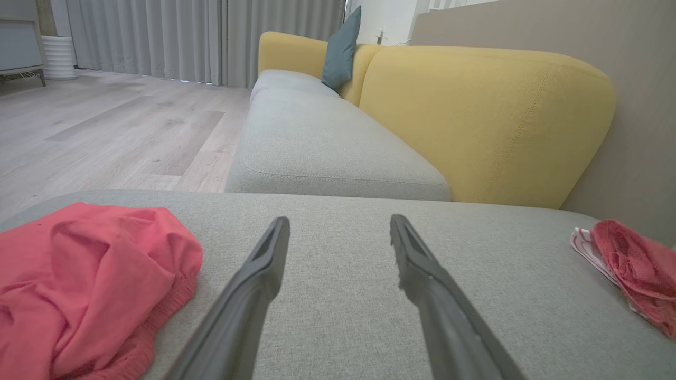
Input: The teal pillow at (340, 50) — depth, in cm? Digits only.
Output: 167.6
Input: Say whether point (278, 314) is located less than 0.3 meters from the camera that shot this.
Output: Yes
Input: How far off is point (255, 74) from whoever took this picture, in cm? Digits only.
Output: 322.7
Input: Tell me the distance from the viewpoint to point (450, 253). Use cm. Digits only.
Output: 31.2
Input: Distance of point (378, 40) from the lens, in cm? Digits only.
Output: 207.8
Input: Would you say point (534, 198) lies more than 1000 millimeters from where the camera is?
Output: No
